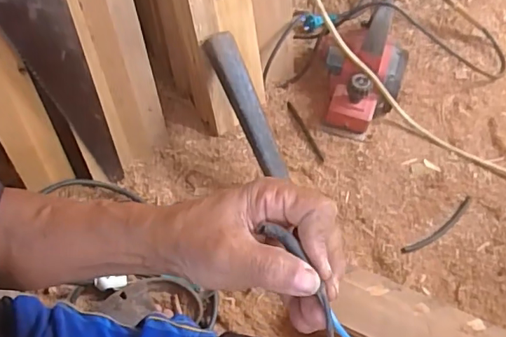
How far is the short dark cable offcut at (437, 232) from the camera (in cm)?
83.8
